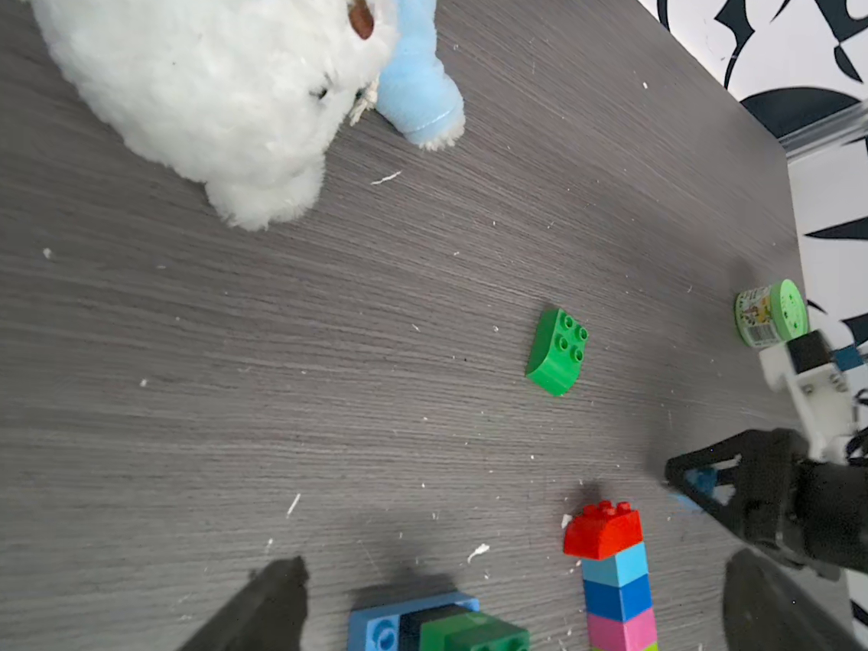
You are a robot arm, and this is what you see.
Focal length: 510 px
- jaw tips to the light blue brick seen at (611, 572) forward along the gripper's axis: 15.8 cm.
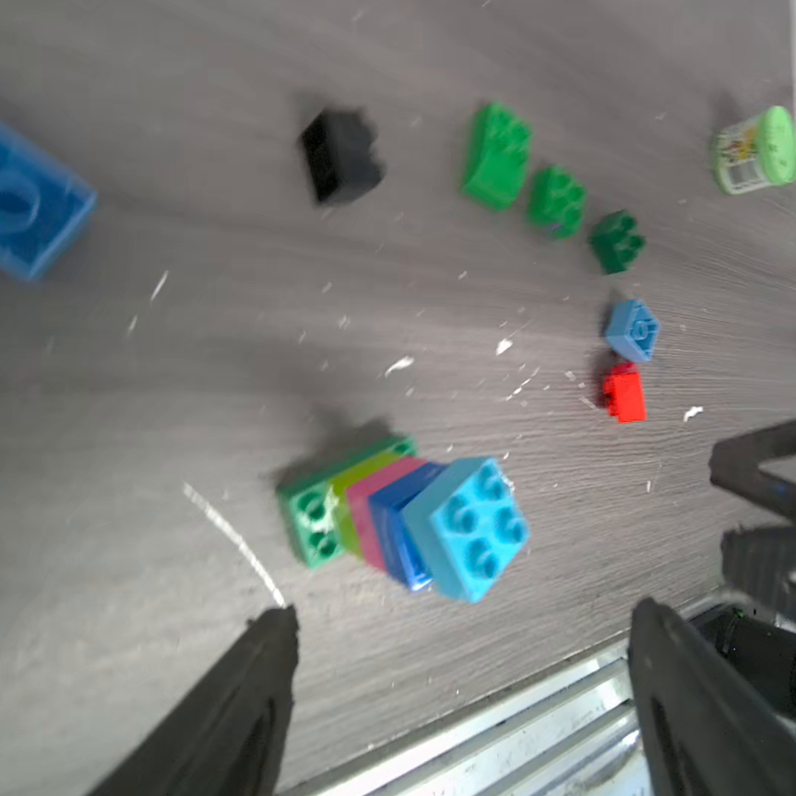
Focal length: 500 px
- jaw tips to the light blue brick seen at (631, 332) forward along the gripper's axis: 26.3 cm.
